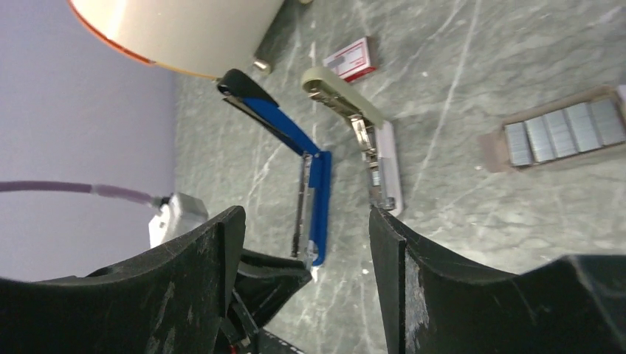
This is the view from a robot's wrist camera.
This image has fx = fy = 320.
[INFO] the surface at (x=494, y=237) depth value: 274 millimetres
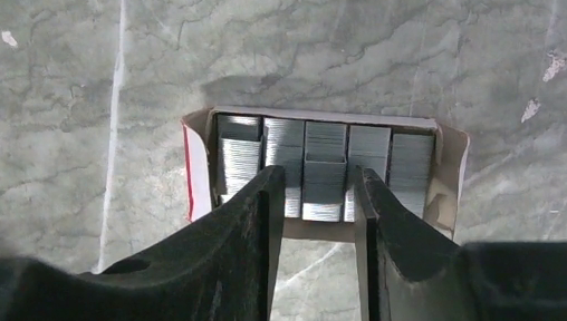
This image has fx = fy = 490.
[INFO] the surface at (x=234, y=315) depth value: 88 millimetres
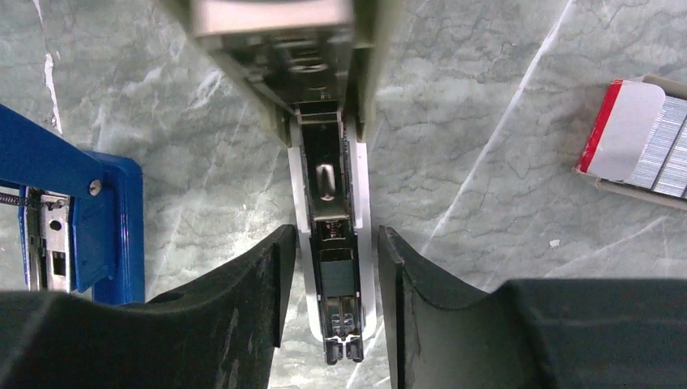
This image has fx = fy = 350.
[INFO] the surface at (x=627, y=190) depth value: 139 millimetres
